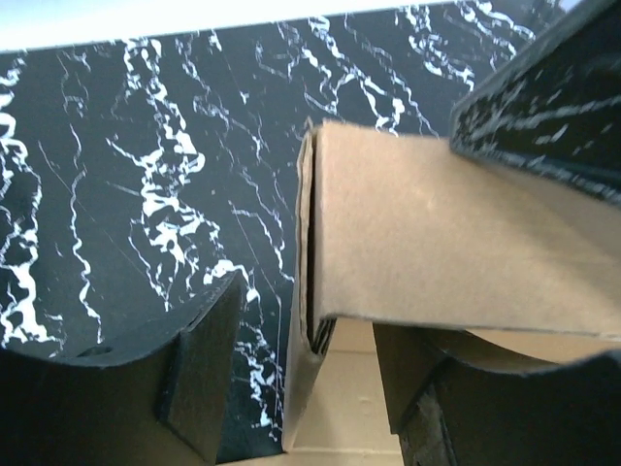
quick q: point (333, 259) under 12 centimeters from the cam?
Yes.
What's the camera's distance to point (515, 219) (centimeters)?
It's 8.5 centimeters away.
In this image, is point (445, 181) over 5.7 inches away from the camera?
No.
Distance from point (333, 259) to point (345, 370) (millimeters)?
roughly 190 millimeters
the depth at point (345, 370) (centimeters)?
About 24.4 centimeters.
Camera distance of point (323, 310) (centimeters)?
Its depth is about 6.6 centimeters.
